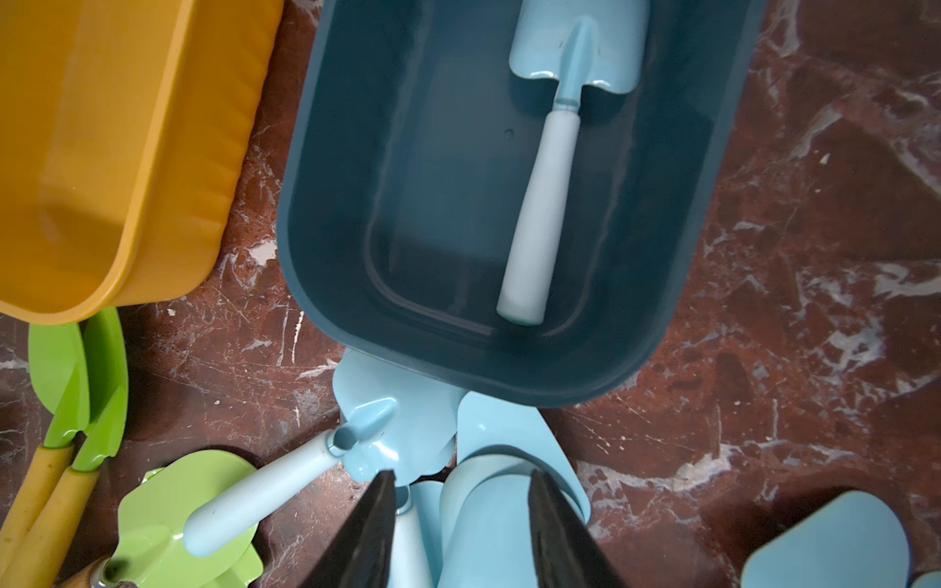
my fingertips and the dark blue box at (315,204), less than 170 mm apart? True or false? True
